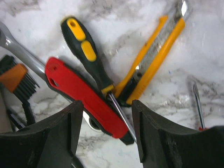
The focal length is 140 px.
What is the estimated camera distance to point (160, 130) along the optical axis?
6.6 cm

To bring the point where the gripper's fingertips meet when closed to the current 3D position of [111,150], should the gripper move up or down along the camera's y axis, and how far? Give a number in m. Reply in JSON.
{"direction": "down", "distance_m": 0.085}

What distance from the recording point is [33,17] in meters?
0.190

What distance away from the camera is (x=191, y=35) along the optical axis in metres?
0.158

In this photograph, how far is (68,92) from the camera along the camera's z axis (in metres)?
0.180

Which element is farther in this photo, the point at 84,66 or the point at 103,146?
the point at 103,146

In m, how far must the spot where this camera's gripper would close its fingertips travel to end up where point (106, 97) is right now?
0.032

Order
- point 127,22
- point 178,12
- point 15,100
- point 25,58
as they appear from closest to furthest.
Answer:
1. point 178,12
2. point 127,22
3. point 25,58
4. point 15,100

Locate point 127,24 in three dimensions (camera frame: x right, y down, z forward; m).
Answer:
(0.018, -0.074, 0.169)

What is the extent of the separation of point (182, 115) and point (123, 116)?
0.080 m

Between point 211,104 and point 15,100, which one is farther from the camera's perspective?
point 15,100

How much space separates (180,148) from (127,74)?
0.429 ft

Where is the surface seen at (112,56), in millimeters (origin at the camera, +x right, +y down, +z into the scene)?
(0, -37, 182)

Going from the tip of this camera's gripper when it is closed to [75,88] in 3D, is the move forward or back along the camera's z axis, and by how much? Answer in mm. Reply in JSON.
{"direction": "forward", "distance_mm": 32}

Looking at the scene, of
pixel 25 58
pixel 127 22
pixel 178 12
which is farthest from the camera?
pixel 25 58

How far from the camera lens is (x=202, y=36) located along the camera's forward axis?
0.513ft

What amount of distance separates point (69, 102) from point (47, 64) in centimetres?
6.5

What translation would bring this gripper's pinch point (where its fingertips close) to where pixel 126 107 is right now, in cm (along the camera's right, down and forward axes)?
(2.4, 1.1, 3.5)

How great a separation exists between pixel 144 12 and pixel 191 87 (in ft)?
0.359

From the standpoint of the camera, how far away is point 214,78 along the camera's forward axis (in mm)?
165

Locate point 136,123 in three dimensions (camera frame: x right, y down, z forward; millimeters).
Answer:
(21, 35, 124)

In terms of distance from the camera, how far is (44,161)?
67mm

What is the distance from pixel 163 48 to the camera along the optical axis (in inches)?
6.07

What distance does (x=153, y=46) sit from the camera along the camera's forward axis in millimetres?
157

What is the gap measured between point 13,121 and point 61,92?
12.4cm

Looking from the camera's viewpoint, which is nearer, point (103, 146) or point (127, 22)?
point (127, 22)

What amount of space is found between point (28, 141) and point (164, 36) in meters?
0.155
